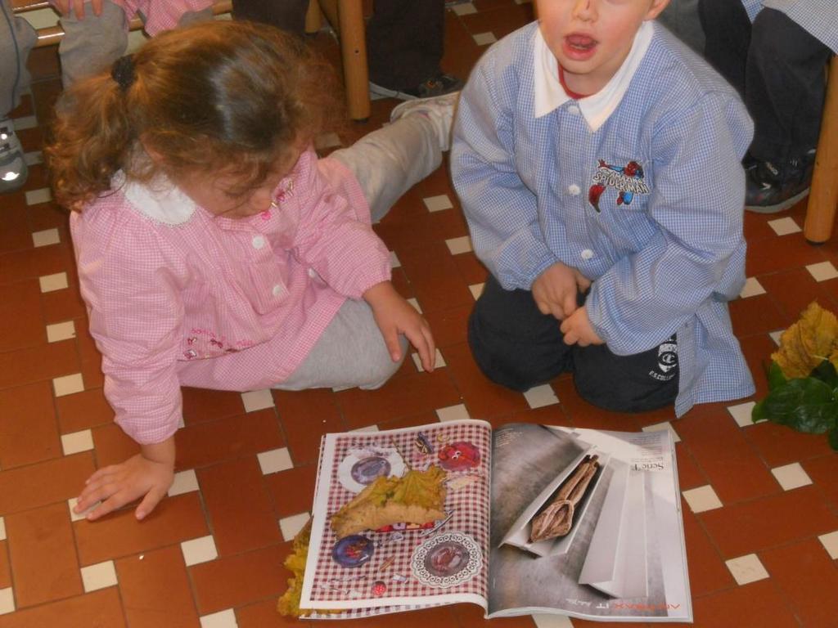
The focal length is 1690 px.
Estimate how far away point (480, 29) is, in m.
2.745
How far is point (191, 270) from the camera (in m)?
1.951
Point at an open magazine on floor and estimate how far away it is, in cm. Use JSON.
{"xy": [497, 524], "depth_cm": 193.7}
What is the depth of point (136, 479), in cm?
200.5
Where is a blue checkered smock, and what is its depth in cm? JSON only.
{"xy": [619, 200], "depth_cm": 191.2}
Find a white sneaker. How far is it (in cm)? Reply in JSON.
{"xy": [433, 113], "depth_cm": 244.1}
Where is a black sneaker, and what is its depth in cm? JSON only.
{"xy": [421, 89], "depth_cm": 258.5}
